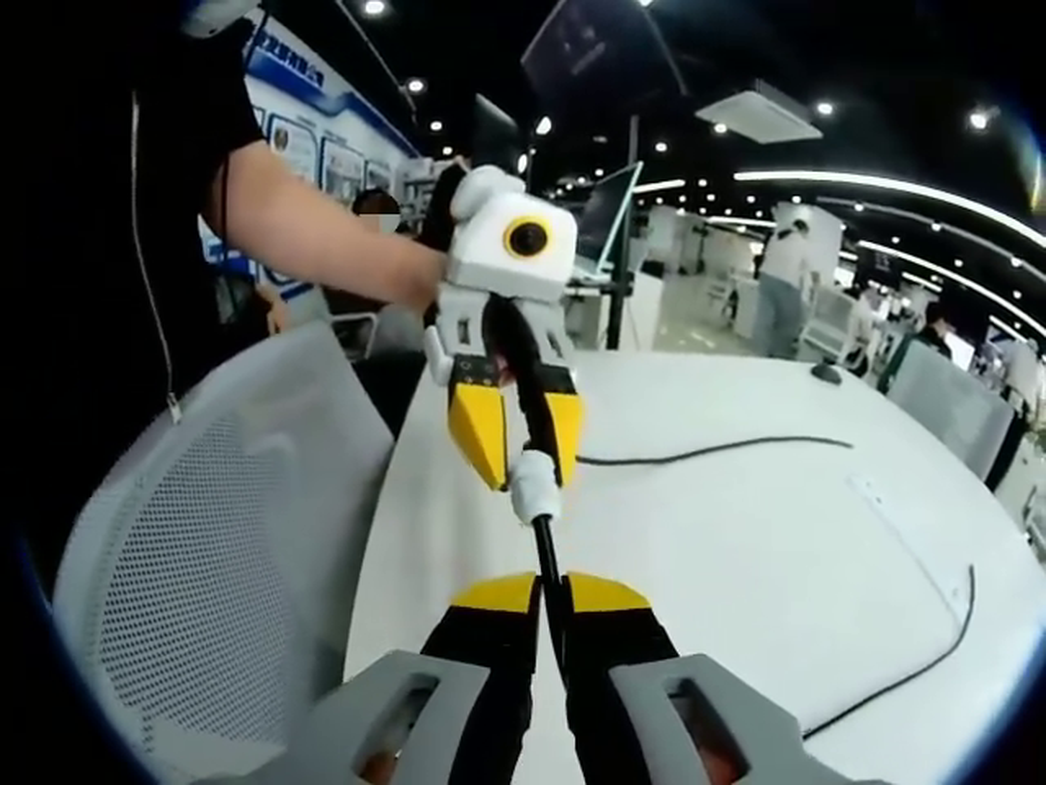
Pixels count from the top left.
(1) Depth to the gland, please. Measure in centimeters. No need to be exact. Answer in a sentence.
Solution: Looking through the camera, the gland is about 14 centimetres away.
(2) How wide does the hand have to open to take the gland? Measure in centimeters. No need to be exact. Answer in a sentence.
Solution: The gland measures 2 centimetres across.
